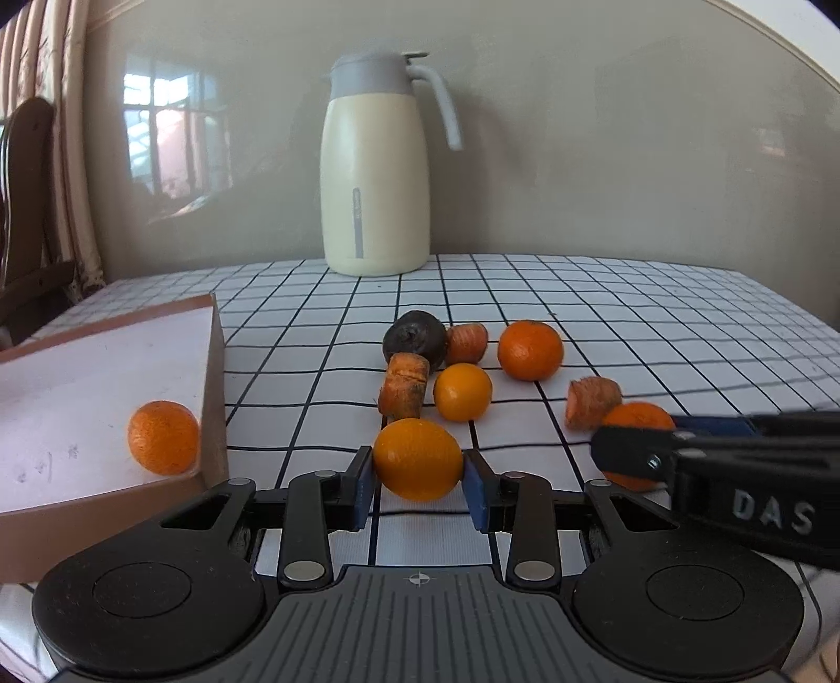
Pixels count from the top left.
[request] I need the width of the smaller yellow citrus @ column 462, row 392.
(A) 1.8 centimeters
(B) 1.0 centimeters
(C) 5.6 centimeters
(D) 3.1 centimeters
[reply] D
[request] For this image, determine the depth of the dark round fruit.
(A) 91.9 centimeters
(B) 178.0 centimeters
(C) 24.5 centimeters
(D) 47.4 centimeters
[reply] C
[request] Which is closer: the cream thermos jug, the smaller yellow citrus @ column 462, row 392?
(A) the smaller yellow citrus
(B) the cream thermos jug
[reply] A
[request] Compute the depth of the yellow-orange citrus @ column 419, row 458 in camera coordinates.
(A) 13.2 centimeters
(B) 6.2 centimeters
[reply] A
